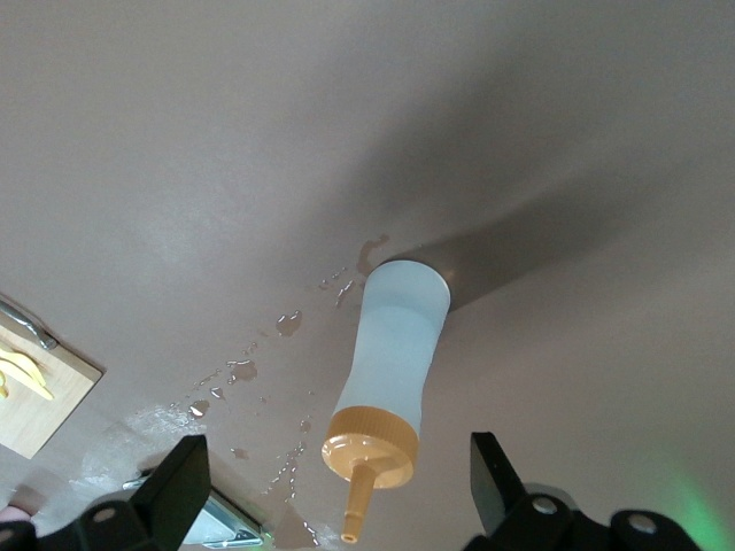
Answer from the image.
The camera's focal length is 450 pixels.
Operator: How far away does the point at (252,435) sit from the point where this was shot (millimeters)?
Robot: 561 mm
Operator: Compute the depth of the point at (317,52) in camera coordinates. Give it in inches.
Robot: 10.9 in
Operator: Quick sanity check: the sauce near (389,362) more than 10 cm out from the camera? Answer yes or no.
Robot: yes
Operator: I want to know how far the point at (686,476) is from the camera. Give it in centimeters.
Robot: 43.4 cm
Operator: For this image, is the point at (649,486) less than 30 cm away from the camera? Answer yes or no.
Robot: no
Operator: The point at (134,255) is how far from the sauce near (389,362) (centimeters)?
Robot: 28.3 cm
